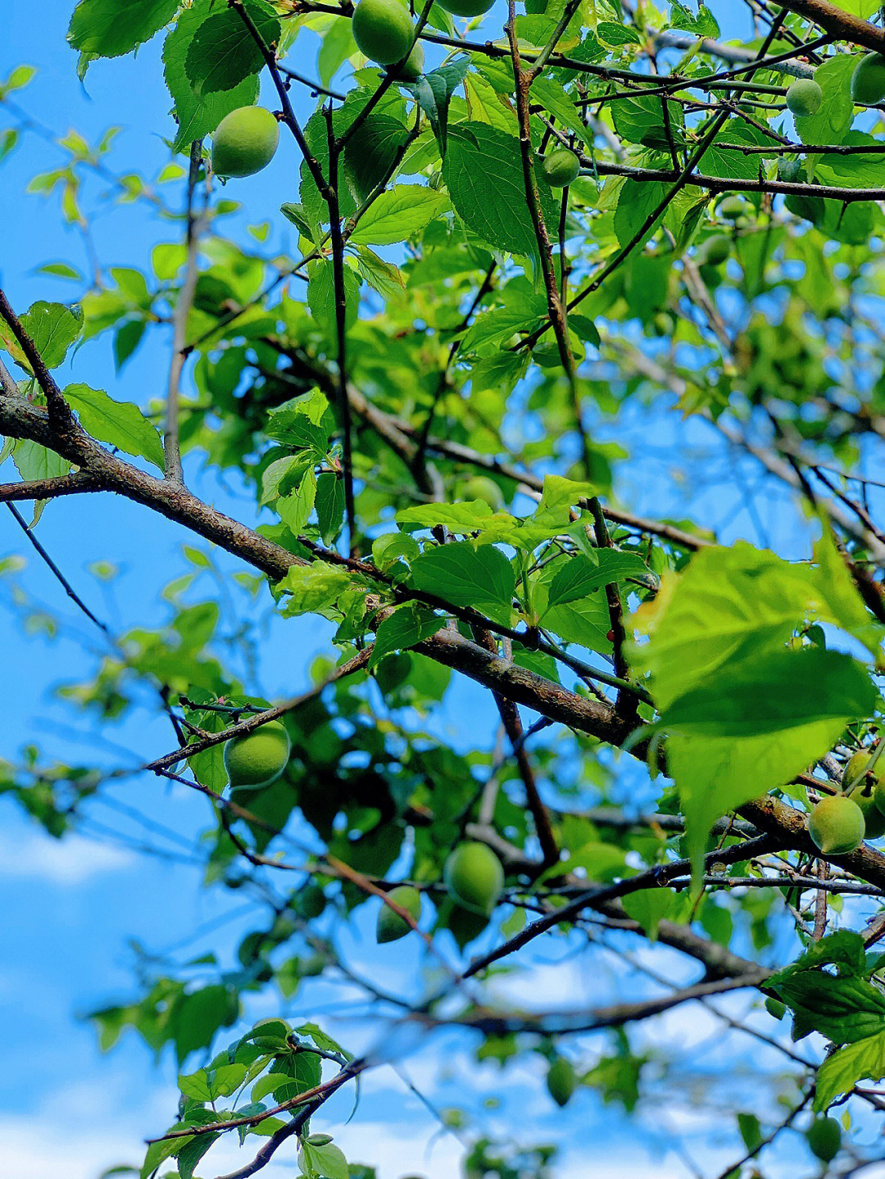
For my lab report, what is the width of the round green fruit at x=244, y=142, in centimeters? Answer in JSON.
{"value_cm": 3.0}

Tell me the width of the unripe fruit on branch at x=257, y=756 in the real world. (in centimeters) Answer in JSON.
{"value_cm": 3.0}

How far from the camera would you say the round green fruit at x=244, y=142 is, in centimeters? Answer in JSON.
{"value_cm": 43.7}

